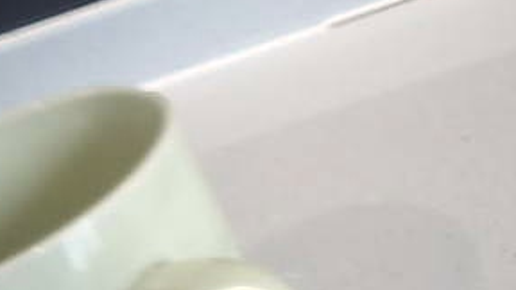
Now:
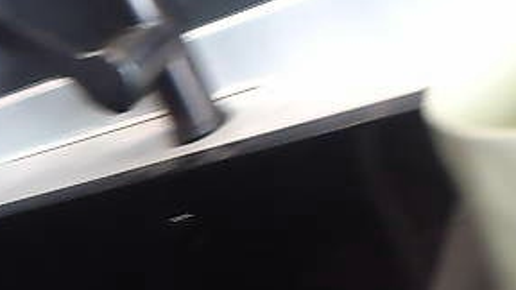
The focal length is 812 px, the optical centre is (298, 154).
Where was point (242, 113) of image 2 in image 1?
out of view
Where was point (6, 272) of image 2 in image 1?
out of view
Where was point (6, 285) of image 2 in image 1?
out of view
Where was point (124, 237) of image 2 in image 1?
out of view
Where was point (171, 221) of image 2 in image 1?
out of view
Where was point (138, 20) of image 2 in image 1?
out of view
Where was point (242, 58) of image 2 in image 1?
out of view
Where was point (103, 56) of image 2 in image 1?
out of view
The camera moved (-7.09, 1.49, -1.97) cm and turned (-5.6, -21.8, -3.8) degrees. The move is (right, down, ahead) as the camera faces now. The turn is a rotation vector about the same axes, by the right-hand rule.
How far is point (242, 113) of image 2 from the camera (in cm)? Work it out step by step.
Same point in image 1: out of view, so can't triangulate
Depth by eye ~ 58.4 cm
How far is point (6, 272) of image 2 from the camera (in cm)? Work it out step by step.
Same point in image 1: out of view, so can't triangulate
Depth by eye ~ 61.4 cm
